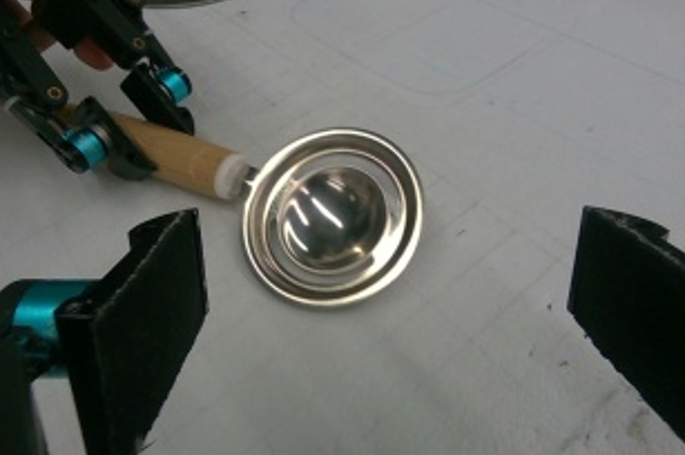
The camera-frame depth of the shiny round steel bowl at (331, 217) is 191 mm.
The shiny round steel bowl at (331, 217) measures 71 mm across.
